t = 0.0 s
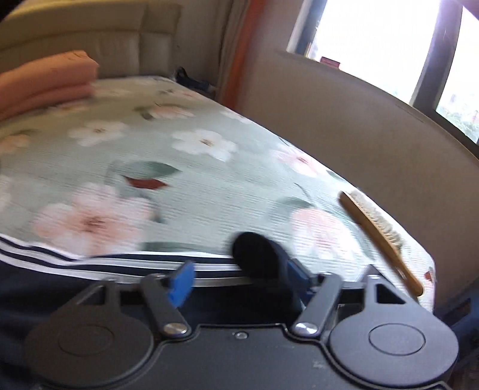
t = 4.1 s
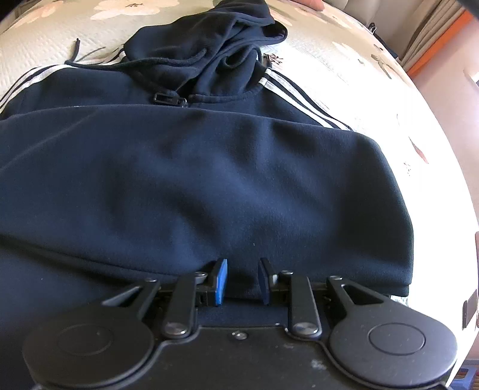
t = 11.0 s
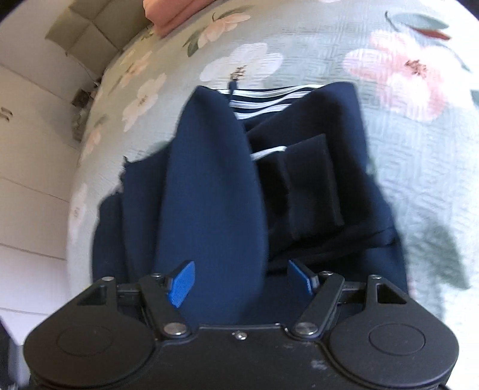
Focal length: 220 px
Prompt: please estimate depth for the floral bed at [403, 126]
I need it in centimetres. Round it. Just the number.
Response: 20

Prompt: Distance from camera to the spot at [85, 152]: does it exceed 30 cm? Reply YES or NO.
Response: YES

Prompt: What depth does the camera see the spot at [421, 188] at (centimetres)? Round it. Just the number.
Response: 18

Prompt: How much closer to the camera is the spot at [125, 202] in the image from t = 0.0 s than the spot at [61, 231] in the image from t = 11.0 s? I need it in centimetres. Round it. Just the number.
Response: 75

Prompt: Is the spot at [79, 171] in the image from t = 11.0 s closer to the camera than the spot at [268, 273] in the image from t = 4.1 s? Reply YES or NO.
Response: NO

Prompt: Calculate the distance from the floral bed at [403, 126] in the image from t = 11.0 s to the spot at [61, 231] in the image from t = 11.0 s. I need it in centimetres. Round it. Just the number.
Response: 168

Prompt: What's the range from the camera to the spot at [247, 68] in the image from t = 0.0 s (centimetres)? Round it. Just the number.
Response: 155

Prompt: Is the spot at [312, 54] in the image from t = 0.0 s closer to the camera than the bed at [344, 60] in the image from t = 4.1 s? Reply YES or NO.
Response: NO

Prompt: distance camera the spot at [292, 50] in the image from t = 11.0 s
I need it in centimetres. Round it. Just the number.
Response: 32

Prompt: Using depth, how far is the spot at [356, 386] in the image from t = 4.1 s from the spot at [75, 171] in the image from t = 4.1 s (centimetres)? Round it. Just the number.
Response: 19

